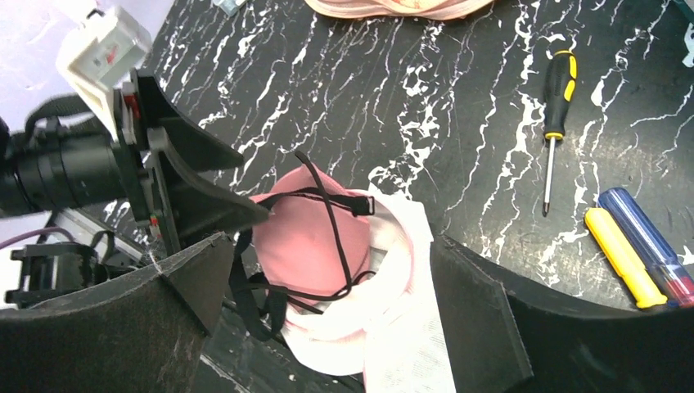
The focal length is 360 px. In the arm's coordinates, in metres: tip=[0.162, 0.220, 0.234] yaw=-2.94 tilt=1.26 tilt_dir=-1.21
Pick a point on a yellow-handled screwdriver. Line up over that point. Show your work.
Yellow-handled screwdriver: at (562, 70)
Where the gripper would land: (441, 289)
Gap right in the image: about 0.137 m
Gap up in the image: about 0.187 m
Image right, in the arm's axes = (cos(yaw), sin(yaw)) = (cos(-2.94), sin(-2.94)) = (-0.980, -0.200)
Image up, in the arm's axes = (-sin(yaw), cos(yaw)) = (0.200, -0.980)
Move = gap right * image right + gap up * image up = 0.137 * (-0.980, -0.200) + 0.187 * (0.200, -0.980) = (-0.097, -0.211) m
Goal = tip + move = (0.162, 0.220) + (-0.097, -0.211) = (0.065, 0.009) m
Distance to move = sqrt((-0.097)^2 + (-0.211)^2) = 0.232 m
Lined up to begin with (within 0.02 m)? 0.232 >= 0.02, so no
